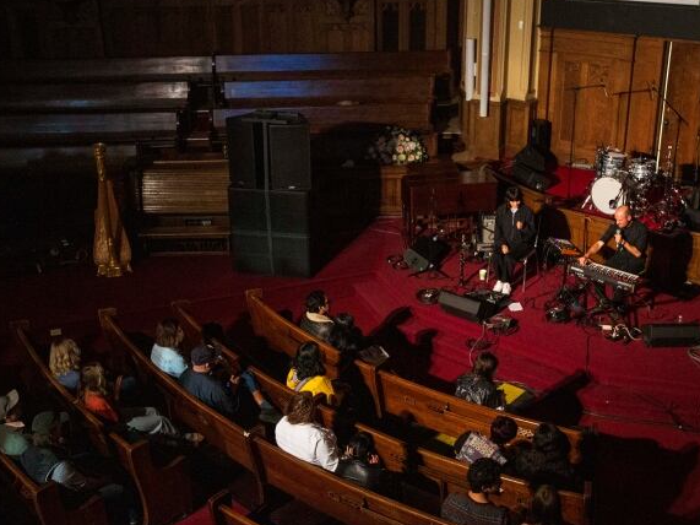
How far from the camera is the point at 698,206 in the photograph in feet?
33.0

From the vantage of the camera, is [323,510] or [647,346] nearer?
[323,510]

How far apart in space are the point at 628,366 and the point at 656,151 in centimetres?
443

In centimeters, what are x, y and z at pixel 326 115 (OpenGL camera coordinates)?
(-33, 210, -1252)

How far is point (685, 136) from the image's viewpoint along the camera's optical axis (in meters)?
11.3

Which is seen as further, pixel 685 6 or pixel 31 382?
pixel 685 6

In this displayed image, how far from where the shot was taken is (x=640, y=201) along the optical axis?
33.8 feet

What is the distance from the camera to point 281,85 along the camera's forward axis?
42.2 feet

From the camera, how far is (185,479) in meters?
6.57

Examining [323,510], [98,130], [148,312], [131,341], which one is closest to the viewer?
[323,510]

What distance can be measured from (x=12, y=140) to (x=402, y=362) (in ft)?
21.5

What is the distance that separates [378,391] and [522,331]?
2.13 metres

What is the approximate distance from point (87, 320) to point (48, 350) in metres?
0.69

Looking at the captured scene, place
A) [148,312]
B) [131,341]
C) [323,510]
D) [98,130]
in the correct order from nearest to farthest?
[323,510]
[131,341]
[148,312]
[98,130]

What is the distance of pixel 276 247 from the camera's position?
33.6 feet

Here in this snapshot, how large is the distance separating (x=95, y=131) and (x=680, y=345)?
26.7 ft

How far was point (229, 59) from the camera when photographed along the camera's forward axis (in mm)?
13315

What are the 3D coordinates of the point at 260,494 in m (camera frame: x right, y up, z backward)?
(-0.67, -1.73, -6.61)

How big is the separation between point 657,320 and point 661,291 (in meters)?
0.78

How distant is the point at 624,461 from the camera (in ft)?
23.9

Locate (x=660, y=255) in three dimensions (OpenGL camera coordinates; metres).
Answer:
(3.44, 0.07, -9.66)

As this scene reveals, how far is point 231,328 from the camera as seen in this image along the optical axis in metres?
9.72

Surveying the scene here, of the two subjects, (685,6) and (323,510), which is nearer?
(323,510)
